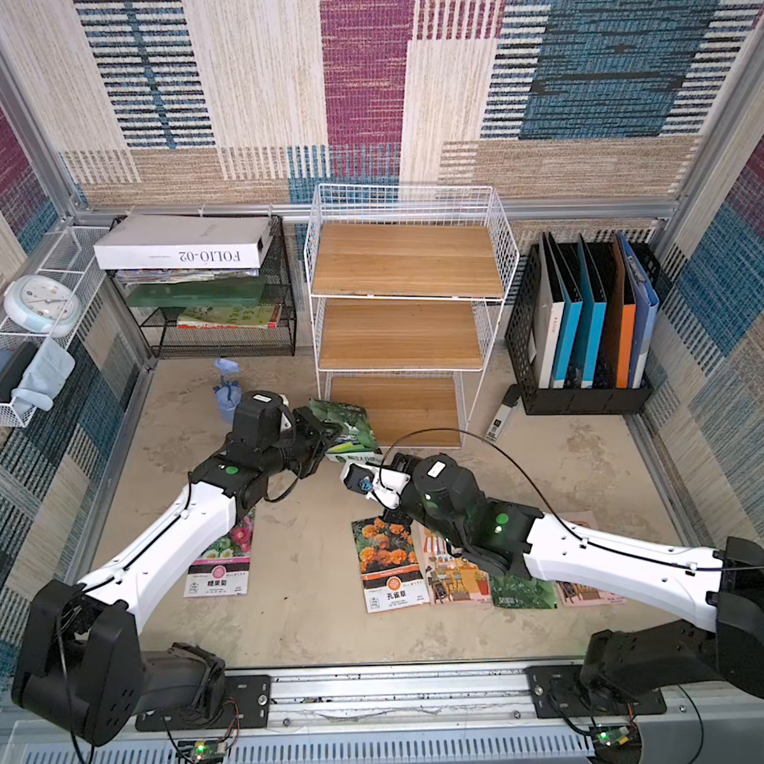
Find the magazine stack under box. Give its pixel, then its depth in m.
(126, 278), 0.797 m
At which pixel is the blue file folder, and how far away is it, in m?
(645, 301), 0.886 m
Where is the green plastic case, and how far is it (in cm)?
(249, 293), 101.5 cm
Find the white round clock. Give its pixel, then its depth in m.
(44, 305), 0.763 m
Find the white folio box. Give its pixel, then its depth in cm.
(123, 238), 85.2 cm
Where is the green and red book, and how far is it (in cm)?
(267, 318), 102.9 cm
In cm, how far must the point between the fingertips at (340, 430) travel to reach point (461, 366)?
24.1
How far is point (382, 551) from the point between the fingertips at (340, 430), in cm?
25.3
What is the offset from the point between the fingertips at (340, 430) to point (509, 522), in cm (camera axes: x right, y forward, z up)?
21.3, -24.3, -9.3
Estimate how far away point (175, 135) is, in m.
0.851
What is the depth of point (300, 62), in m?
0.764
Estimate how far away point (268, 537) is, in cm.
92.9
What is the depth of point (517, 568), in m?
0.561
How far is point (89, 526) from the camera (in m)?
1.001
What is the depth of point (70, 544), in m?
0.943
